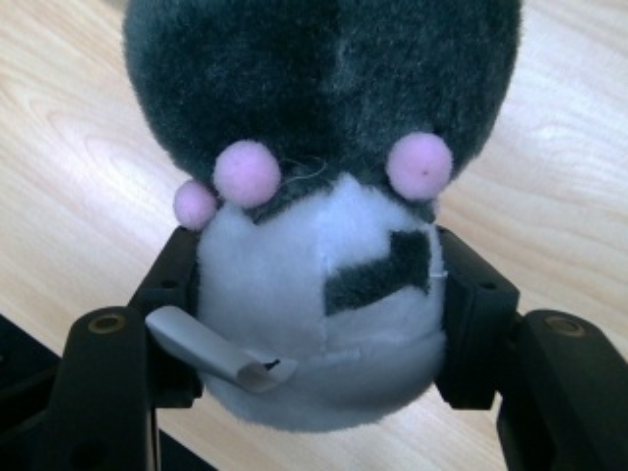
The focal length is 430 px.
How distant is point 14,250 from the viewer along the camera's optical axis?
0.270m

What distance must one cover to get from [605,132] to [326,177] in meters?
0.233

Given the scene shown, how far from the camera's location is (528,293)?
0.256 meters

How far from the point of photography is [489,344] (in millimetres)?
79

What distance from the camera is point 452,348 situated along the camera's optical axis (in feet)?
0.268

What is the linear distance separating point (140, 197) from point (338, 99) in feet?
0.729

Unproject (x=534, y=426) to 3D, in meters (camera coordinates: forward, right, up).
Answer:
(0.066, 0.033, -0.028)

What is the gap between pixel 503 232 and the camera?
0.253 m

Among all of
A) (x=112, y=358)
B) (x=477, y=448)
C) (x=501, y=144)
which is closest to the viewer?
(x=112, y=358)

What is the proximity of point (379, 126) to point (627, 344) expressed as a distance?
260mm

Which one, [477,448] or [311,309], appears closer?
[311,309]

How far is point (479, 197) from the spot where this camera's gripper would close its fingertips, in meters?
0.170

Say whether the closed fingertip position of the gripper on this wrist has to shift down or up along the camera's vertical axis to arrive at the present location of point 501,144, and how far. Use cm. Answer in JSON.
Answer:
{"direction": "up", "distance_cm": 5.7}

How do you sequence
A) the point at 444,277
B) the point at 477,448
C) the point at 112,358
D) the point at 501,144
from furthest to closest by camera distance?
the point at 477,448, the point at 501,144, the point at 444,277, the point at 112,358

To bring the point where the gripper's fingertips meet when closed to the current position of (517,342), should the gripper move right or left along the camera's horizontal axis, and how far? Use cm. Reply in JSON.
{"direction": "right", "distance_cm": 3.6}

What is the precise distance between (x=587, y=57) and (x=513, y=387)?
0.232m

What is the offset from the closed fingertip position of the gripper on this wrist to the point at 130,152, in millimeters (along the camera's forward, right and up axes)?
(145, -113, 59)

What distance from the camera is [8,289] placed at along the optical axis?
0.273 m

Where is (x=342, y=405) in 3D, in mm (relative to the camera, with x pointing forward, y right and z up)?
(76, 5, -30)

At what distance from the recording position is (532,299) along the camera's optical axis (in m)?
0.256

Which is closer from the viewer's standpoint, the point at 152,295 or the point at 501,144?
the point at 152,295

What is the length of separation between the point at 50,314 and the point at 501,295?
0.959 feet

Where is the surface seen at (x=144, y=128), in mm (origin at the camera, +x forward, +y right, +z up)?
(255, -105, 66)

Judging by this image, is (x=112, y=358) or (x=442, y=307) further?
(x=442, y=307)

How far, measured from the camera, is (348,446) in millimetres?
273

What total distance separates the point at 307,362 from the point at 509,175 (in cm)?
21.4

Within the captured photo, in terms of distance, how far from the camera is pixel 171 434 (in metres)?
0.278
